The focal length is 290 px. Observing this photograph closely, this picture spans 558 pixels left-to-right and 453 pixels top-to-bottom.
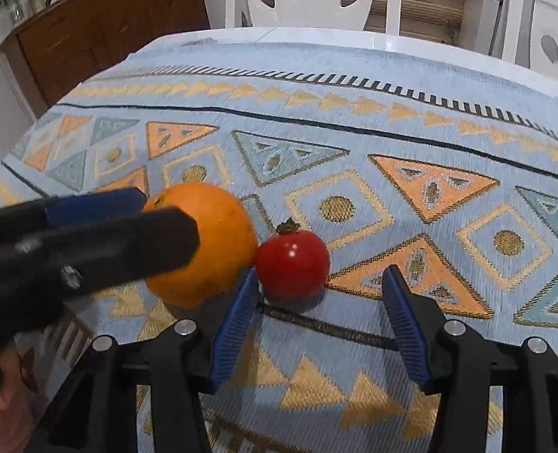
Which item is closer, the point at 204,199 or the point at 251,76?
the point at 204,199

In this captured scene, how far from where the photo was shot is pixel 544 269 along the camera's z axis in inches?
4.38

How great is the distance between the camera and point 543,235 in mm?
121

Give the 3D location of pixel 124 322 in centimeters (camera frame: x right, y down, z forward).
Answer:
(-8.9, 5.6, 14.5)

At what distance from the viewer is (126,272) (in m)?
0.072

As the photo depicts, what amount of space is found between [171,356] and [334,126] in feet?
0.588

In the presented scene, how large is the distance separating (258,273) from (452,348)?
82mm

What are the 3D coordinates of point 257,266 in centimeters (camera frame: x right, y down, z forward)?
(-1.0, 1.7, 12.6)

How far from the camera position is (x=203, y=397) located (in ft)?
0.389

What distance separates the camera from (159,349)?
0.071 metres

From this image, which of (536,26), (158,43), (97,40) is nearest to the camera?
(536,26)

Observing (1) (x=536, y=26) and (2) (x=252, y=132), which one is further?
(1) (x=536, y=26)

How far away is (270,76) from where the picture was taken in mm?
255

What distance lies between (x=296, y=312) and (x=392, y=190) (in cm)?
8.8

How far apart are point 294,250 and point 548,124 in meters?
0.281

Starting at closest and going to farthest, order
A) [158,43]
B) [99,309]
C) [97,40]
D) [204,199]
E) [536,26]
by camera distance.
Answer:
[204,199] < [99,309] < [536,26] < [158,43] < [97,40]

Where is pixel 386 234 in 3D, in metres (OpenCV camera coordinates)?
(0.057, 0.005, 0.148)

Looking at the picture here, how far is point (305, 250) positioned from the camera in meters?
0.120

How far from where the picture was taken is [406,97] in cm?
21.0

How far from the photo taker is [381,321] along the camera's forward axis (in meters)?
0.125

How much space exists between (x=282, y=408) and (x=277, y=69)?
0.951 feet

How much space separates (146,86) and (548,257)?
405 millimetres
